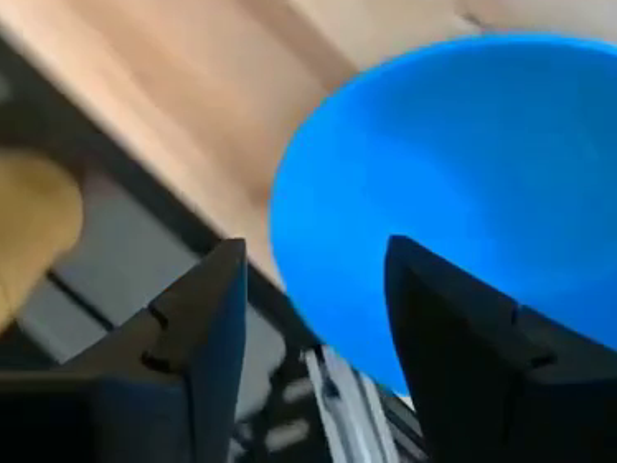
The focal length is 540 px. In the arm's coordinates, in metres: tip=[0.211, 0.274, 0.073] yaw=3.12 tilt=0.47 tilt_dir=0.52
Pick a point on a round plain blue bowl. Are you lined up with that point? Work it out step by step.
Round plain blue bowl: pixel (525, 200)
Spot straight below the gripper: (405, 102)
Gap right in the picture: about 0.043 m
Gap up in the picture: about -0.032 m
Picture right, in the arm's axes = (cos(yaw), sin(yaw)) = (cos(3.12), sin(3.12)) = (-1.000, 0.022)
Picture up, in the arm's axes = (-sin(yaw), cos(yaw)) = (-0.022, -1.000)
Move = gap right * picture right + gap up * picture up = 0.043 * (-1.000, 0.022) + (-0.032) * (-0.022, -1.000) = (-0.042, 0.033) m
Goal = tip + move = (0.211, 0.274) + (-0.042, 0.033) = (0.169, 0.307) m
Length of the move = sqrt((-0.042)^2 + 0.033^2) = 0.053 m
Lined up (within 0.02 m)? 0.053 >= 0.02, so no
